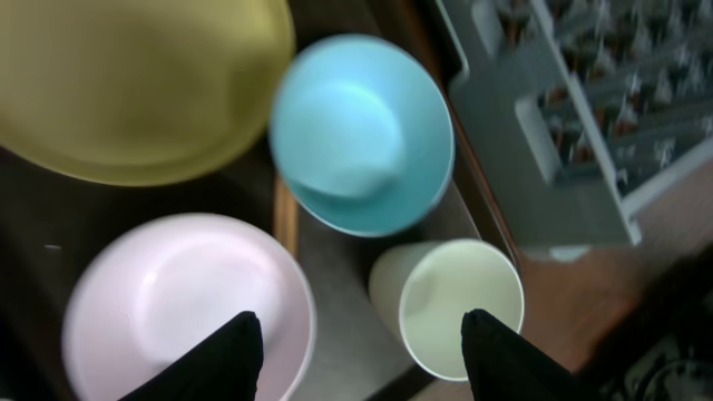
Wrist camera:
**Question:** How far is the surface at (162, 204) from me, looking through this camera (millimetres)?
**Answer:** 229 mm

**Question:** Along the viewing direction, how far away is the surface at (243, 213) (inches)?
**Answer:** 10 in

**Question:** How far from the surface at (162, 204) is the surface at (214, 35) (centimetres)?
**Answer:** 12 cm

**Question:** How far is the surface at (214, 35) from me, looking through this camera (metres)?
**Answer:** 0.24 m

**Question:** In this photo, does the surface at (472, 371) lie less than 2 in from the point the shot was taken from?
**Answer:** no

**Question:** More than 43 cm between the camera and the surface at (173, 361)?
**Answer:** no

